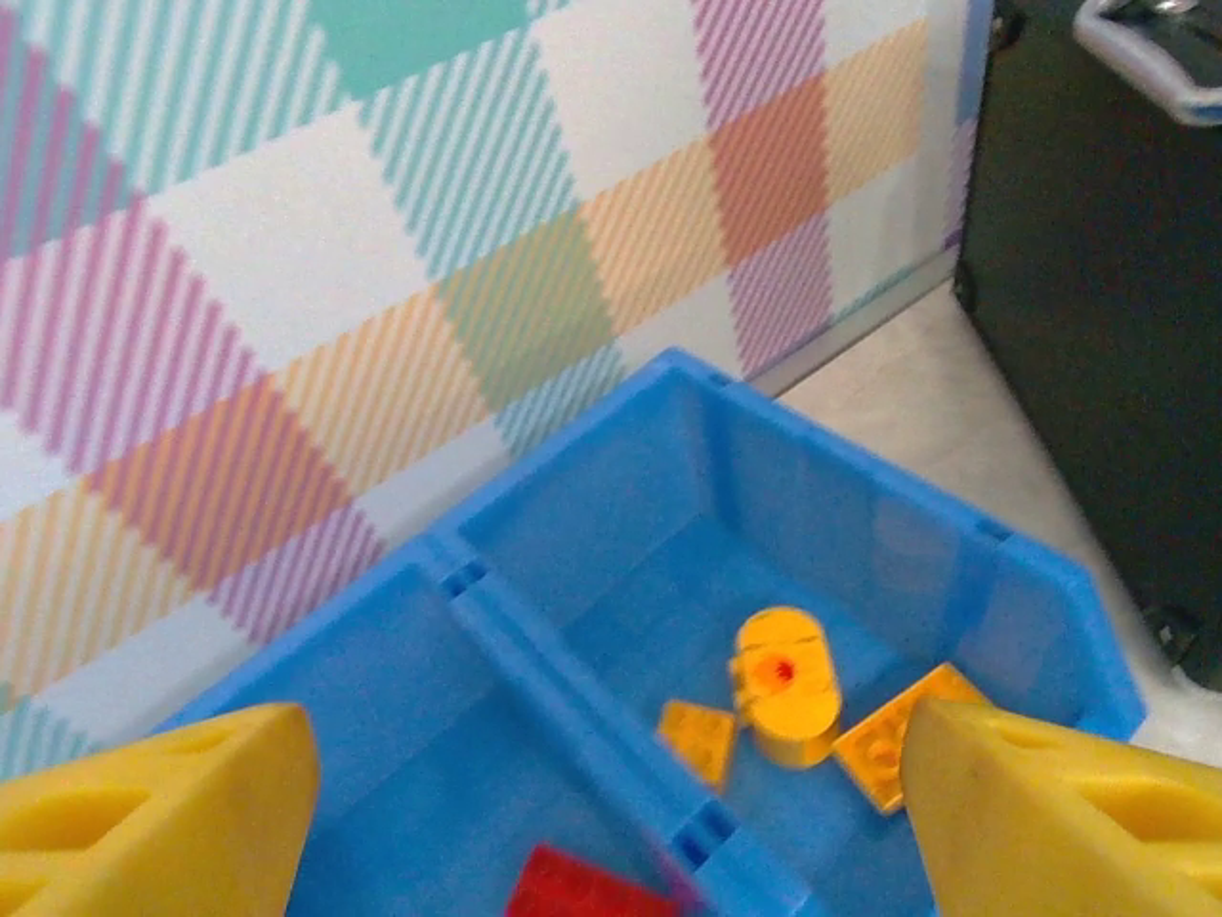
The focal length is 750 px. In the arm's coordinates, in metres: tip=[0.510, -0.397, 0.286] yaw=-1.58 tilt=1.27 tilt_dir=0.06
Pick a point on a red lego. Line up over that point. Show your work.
Red lego: pixel (575, 889)
Going straight down, the gripper lands: below the picture
Error right in the picture ≈ -0.058 m
Error up in the picture ≈ 0.054 m
Picture right, in the arm's axes = (cos(yaw), sin(yaw)) = (cos(-1.58), sin(-1.58)) = (-0.009, -1.000)
Picture up, in the arm's axes = (-sin(yaw), cos(yaw)) = (1.000, -0.009)
Move = error right × picture right + error up × picture up = -0.058 × (-0.009, -1.000) + 0.054 × (1.000, -0.009) = (0.055, 0.058) m
New position = tip + move = (0.510, -0.397) + (0.055, 0.058) = (0.565, -0.339) m
Length of the move = √(0.055² + 0.058²) = 0.080 m
Lined up before moving (within 0.02 m)? 0.080 ≥ 0.02, so no
